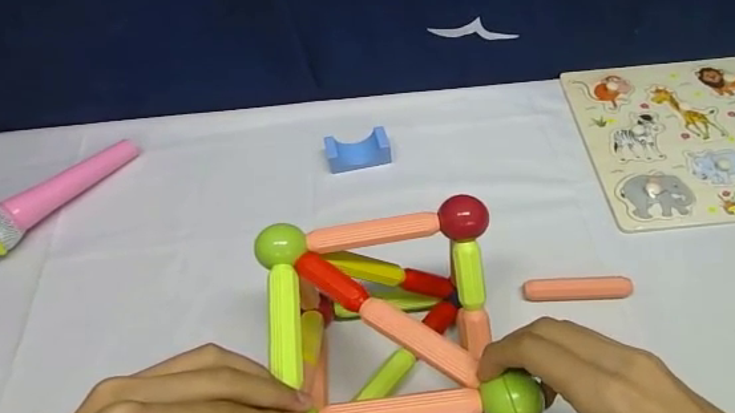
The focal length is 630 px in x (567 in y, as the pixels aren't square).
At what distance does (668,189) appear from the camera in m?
0.569

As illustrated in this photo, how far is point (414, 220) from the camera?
41.4 centimetres

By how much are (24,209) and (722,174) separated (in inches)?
25.24

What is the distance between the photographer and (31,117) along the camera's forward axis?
2.205 ft

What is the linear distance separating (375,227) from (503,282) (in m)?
0.173

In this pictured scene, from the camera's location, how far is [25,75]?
0.617 m

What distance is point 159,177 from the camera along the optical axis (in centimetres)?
63.7

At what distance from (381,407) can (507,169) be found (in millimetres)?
322

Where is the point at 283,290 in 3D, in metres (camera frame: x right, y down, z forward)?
(-0.050, 0.055, 0.391)

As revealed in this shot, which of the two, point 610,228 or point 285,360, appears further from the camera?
point 610,228

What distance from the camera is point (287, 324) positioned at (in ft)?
1.250

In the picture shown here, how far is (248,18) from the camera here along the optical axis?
1.852 feet

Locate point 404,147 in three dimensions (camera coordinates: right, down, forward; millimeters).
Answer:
(37, -66, 629)

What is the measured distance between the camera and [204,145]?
0.653 m

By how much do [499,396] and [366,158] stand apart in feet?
1.067

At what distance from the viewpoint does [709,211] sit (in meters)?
0.554

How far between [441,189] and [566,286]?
0.506 feet

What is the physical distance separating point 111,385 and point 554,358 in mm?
199

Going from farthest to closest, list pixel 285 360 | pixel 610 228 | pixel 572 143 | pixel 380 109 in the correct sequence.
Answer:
pixel 380 109 > pixel 572 143 > pixel 610 228 > pixel 285 360

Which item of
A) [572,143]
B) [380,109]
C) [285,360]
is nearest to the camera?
[285,360]

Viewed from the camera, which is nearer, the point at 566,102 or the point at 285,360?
the point at 285,360

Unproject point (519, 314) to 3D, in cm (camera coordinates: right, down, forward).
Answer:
(12.3, 9.5, 51.7)
